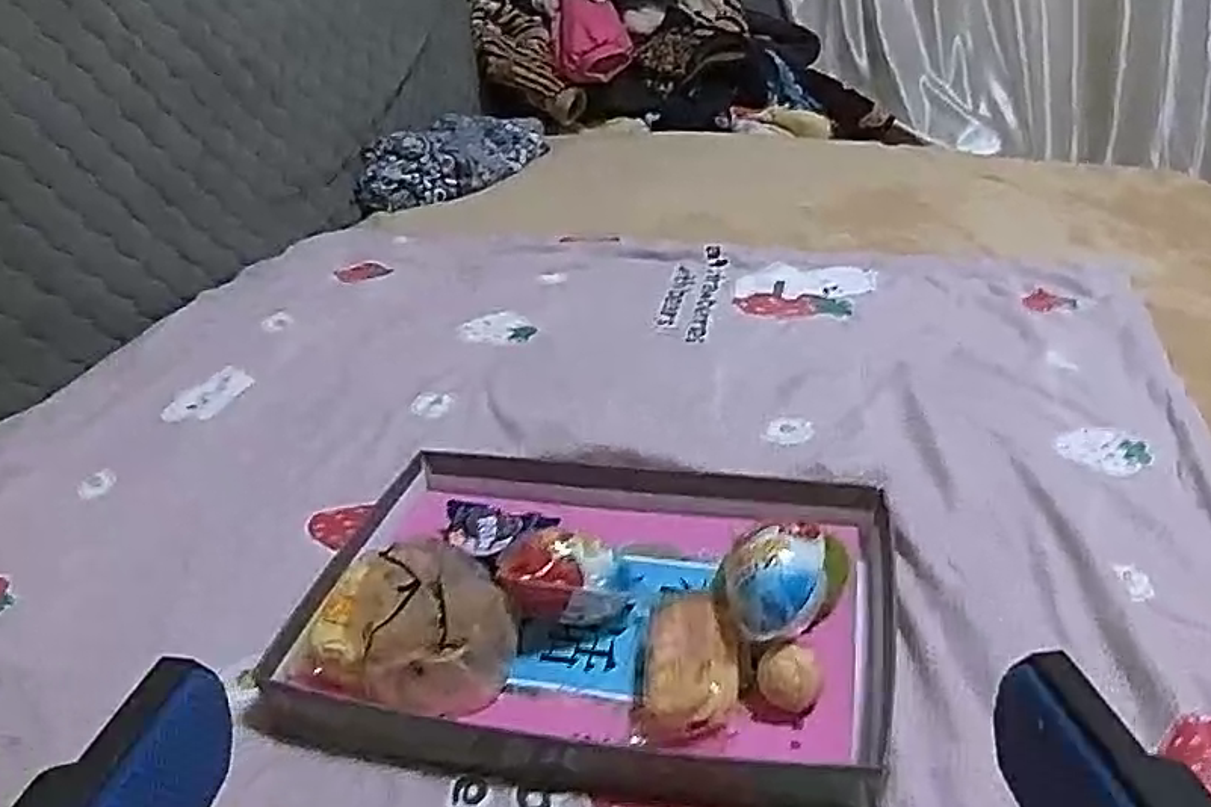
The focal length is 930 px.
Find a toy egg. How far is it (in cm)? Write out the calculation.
Position in the image: (782, 576)
Edges: (780, 525), (780, 641)
Span in pixels = 641 − 525 = 116 px
Real span ≈ 5.6 cm
Depth = focal length × real span / span in pixels = 930 × 5.6 / 116 = 44.9 cm
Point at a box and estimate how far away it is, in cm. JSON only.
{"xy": [555, 733], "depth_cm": 42.6}
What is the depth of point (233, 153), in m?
1.134
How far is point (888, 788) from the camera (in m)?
0.376
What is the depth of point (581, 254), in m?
1.034
